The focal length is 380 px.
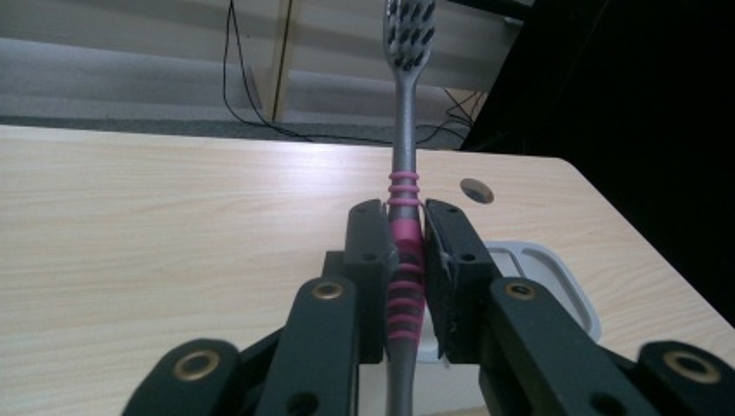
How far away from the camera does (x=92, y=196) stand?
32.5cm

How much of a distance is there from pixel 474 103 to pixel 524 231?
1746mm

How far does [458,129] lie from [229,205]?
1.90 metres

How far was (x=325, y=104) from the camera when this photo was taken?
5.876ft

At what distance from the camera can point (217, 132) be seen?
1.46m

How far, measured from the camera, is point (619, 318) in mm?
410

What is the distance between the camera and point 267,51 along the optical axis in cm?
137.0

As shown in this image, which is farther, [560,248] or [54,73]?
[54,73]

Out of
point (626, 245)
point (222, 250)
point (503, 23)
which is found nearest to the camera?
point (222, 250)

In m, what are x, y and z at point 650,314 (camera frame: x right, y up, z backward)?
(0.325, -0.122, -0.428)

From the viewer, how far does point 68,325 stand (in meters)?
0.25

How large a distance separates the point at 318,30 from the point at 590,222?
1193 mm

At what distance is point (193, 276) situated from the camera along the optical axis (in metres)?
0.30

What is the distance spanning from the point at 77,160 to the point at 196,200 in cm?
11.5

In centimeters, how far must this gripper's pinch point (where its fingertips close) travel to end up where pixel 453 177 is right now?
41.5

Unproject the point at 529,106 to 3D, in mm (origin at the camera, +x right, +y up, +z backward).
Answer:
(612, 385, -1418)

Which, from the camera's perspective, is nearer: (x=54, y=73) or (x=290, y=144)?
(x=290, y=144)

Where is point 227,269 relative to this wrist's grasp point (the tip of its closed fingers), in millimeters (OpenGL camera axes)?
(-127, -44, -201)

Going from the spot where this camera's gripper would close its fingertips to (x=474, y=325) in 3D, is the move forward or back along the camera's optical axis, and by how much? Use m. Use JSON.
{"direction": "back", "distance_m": 0.034}

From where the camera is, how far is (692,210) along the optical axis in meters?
0.99

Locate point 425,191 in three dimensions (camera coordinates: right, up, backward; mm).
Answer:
(72, 21, -471)

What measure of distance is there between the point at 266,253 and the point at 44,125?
1344mm

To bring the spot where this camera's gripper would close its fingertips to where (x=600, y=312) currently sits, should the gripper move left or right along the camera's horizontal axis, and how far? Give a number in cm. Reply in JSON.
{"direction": "right", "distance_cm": 24.4}

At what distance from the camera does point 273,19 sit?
4.242 ft

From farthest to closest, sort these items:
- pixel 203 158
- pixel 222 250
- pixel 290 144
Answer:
pixel 290 144 → pixel 203 158 → pixel 222 250

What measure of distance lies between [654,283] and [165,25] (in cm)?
140.8

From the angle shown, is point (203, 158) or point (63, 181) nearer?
point (63, 181)
